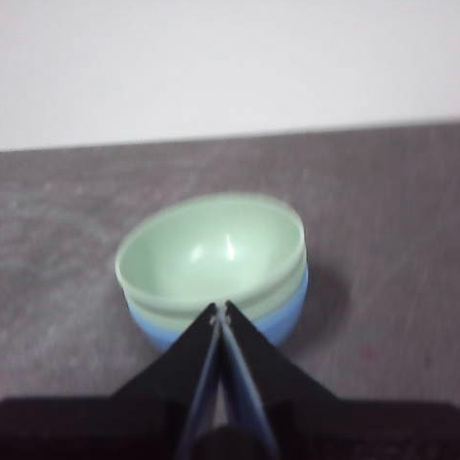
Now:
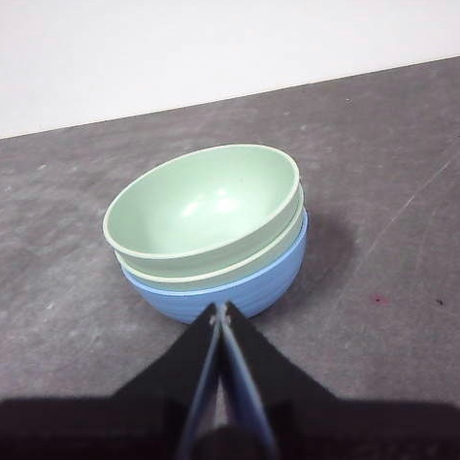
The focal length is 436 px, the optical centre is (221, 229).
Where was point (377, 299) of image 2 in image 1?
[369, 353]
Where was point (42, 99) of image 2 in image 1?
[53, 119]
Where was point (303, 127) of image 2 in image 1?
[305, 174]
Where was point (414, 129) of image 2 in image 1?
[411, 188]
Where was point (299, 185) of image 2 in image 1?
[303, 246]
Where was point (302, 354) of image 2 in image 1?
hidden
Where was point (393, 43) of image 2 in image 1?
[395, 101]
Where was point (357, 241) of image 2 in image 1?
[352, 294]
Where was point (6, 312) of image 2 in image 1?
[7, 333]
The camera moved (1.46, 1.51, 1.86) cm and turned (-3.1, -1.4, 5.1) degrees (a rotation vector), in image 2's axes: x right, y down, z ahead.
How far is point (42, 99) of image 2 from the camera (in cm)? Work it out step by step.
Same point in image 1: (53, 119)
Lens distortion: small
Without the rotation = (53, 119) rotated by (3.1, 1.4, -5.1) degrees = (53, 110)
Shift in x = 53 - 42 = 11 px
Pixels from centre = 53 - 221 = -168 px
Depth = (focal length * move right - pixels from centre * move ahead) / shift = (436 * 1.46 - (-168) * 1.86) / 11 = (636.56 - (-312.48)) / 11 = 949.04 / 11 = 86.3 cm
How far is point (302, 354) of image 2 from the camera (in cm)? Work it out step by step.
Same point in image 1: hidden, so can't triangulate
Depth by eye: about 27.2 cm
